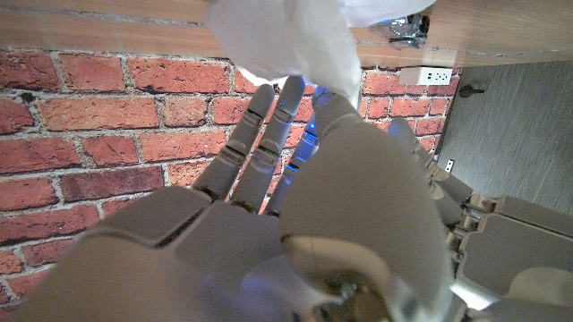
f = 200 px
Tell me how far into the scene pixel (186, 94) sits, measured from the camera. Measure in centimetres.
About 43.2 cm from the camera.
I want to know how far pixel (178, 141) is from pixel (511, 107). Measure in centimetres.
Estimated: 188.5 cm.
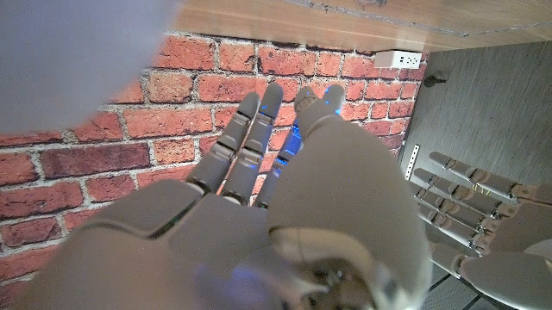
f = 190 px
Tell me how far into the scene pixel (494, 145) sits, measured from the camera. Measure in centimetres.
About 126.7 cm from the camera.
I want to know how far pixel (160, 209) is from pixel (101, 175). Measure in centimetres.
Estimated: 50.9 cm.
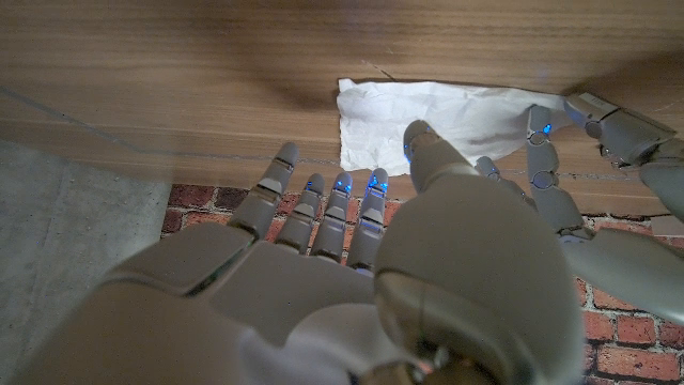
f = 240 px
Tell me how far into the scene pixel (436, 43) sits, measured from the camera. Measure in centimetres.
About 14.2 cm from the camera.
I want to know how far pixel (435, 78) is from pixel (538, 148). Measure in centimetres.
Estimated: 10.5 cm.
